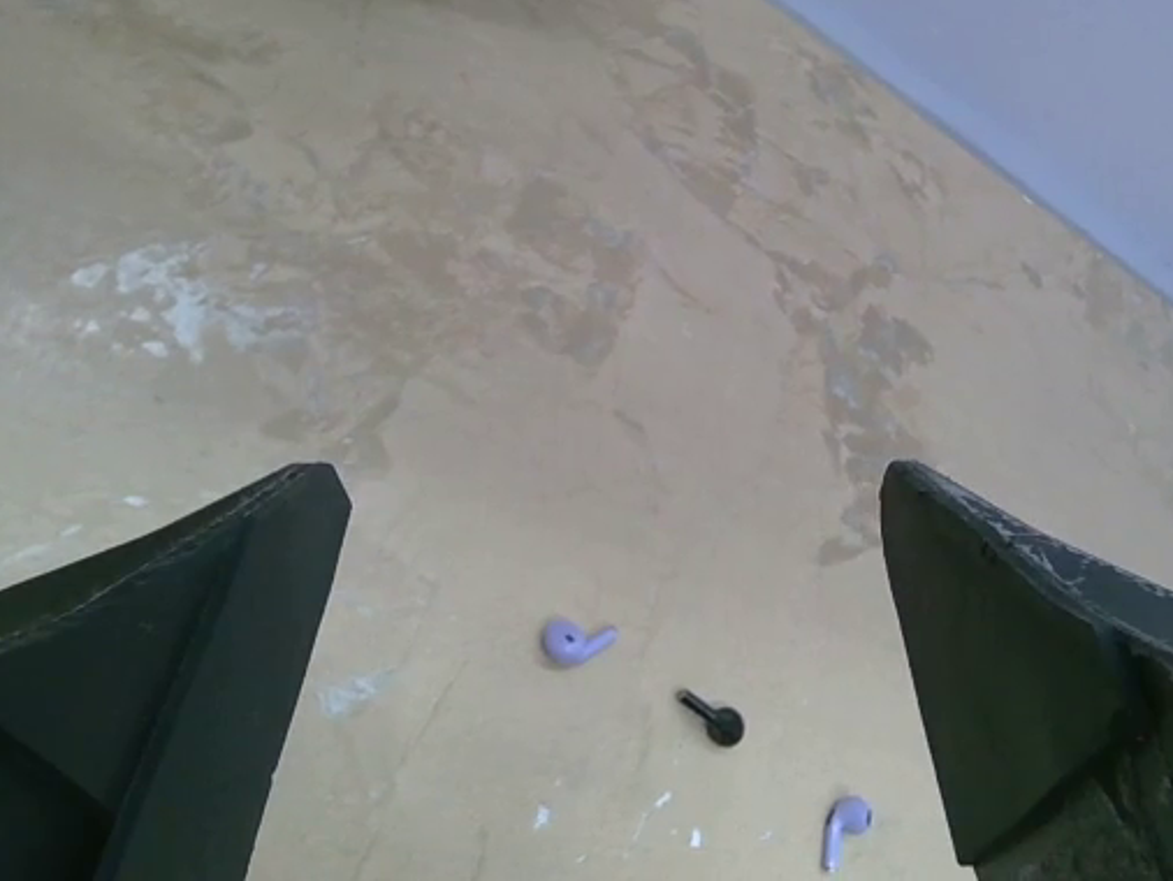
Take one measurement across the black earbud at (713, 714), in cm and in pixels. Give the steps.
True size ≈ 3.1 cm
Edge pixels: (687, 688), (740, 741)
Apparent size = √((740 − 687)² + (741 − 688)²) = 75 px
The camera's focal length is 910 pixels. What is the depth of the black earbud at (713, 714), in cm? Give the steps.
Depth = focal length × true size / apparent size = 910 × 3.1 / 75 = 37.6 cm
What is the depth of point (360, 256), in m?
0.36
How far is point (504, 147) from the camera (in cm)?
42.3
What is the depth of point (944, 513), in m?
0.12
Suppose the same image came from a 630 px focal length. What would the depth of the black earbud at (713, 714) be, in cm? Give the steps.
Depth = focal length × true size / apparent size = 630 × 3.1 / 75 = 26.0 cm
